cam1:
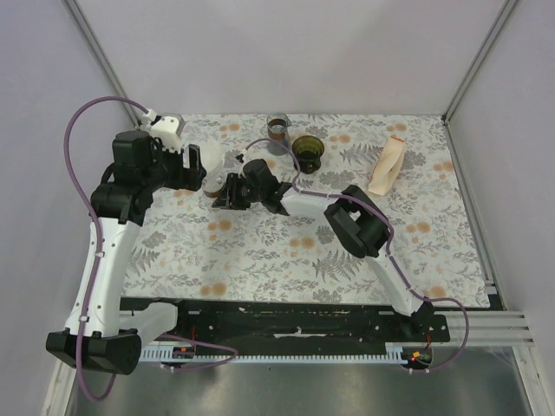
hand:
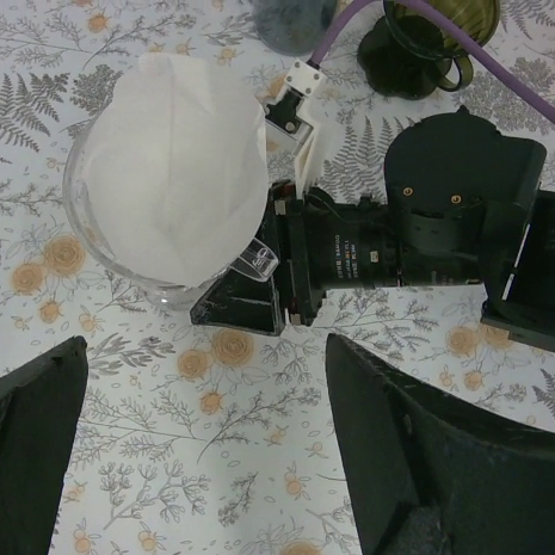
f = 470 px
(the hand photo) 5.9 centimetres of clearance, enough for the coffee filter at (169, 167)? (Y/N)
N
